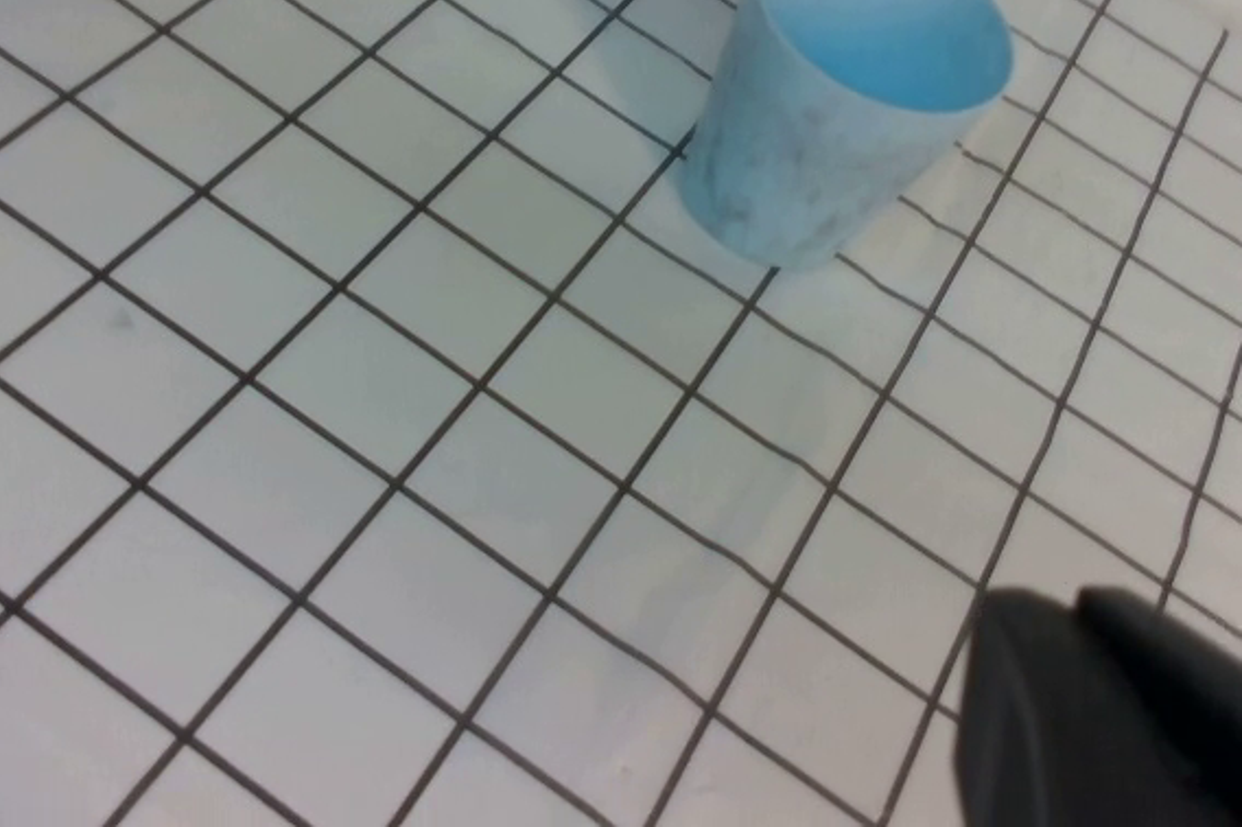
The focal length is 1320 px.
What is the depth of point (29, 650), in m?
0.301
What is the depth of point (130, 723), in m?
0.298
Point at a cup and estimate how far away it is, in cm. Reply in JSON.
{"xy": [864, 55], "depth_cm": 41.2}
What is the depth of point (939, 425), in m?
0.407
